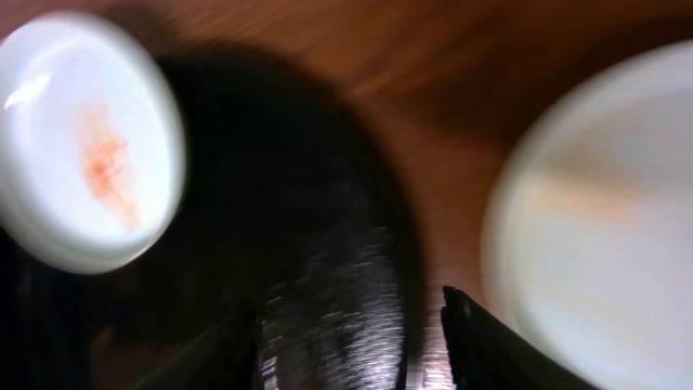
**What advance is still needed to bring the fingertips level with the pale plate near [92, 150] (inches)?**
7.8 inches

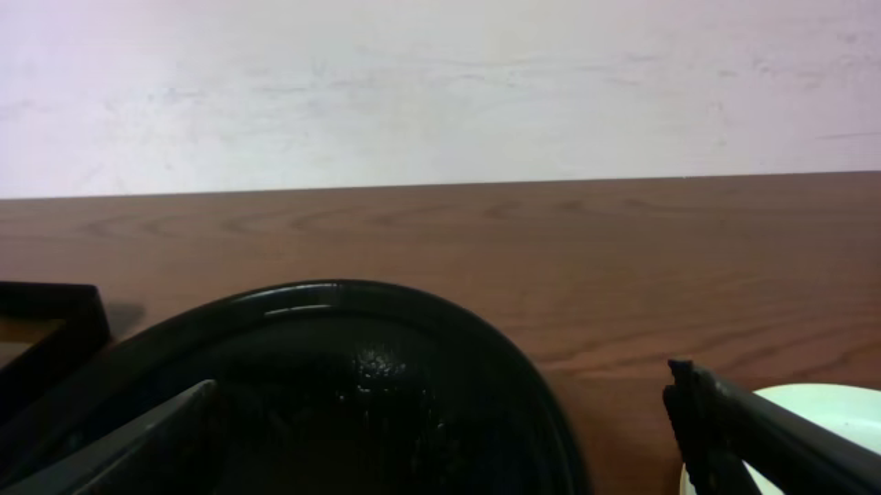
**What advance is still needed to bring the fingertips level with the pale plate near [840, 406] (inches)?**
4.8 inches

